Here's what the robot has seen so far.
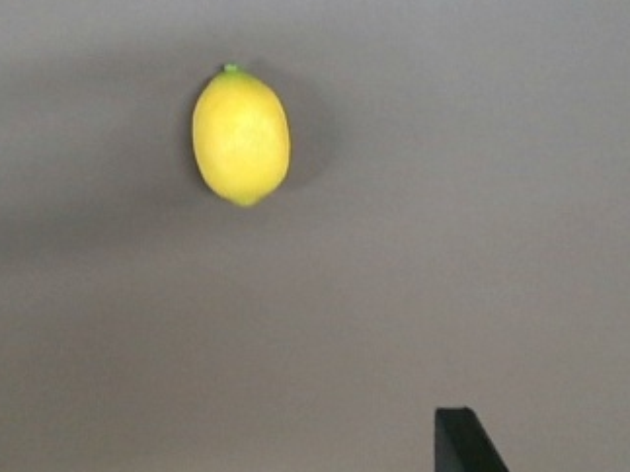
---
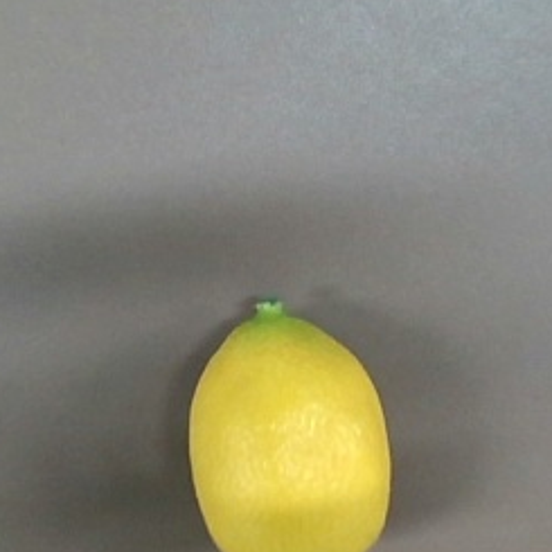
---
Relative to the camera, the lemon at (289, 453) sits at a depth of 10 inches.
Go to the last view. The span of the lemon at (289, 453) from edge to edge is 3 inches.
